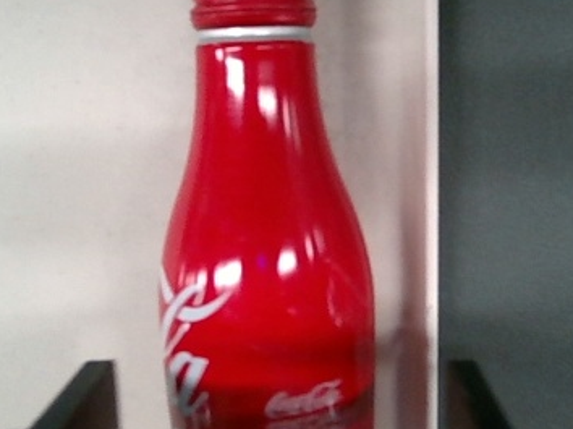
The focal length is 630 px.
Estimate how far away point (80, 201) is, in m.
0.185
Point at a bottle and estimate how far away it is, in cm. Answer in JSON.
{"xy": [264, 285], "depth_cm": 14.0}
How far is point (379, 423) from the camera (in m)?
0.190
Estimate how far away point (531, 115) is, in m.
0.176
